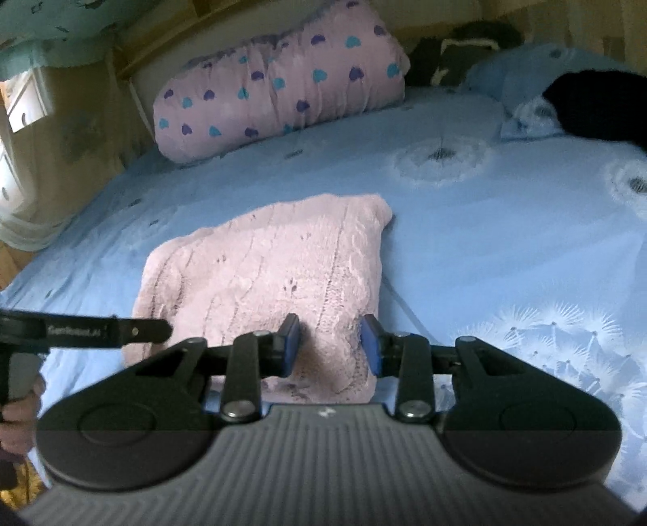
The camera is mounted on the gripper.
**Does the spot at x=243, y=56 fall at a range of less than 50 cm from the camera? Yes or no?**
no

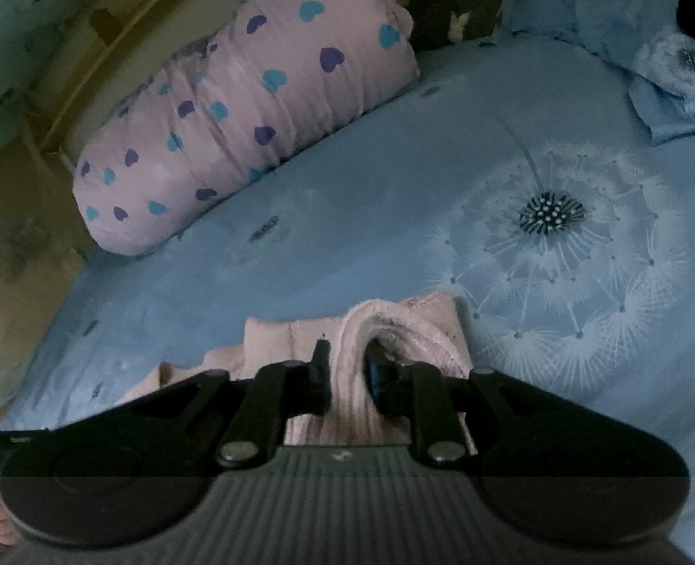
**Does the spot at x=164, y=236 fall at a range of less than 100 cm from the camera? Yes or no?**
yes

